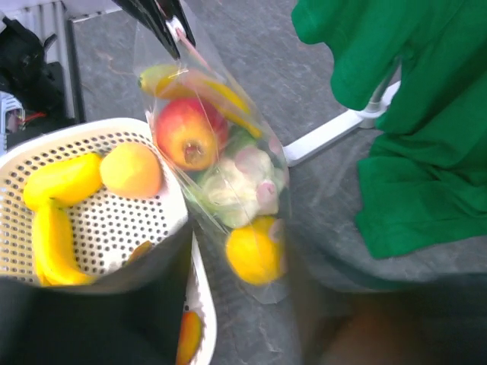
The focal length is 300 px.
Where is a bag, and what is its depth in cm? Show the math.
Location: (211, 136)
Edges: (178, 179), (271, 130)
Span in the image = sqrt((271 - 178)^2 + (179 - 130)^2) = 105 px
Real span: about 10.2 cm
Distance = focal length * real span / span in the image = 300 * 10.2 / 105 = 29.1 cm
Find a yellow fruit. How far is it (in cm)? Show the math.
Location: (68, 182)
Edges: (58, 162), (69, 206)
Span in the image = sqrt((69 - 58)^2 + (206 - 162)^2) = 45 px
Real span: about 6.5 cm
Distance = focal length * real span / span in the image = 300 * 6.5 / 45 = 43.3 cm
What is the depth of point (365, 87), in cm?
26.4
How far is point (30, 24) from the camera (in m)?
0.648
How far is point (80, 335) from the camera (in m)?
0.046
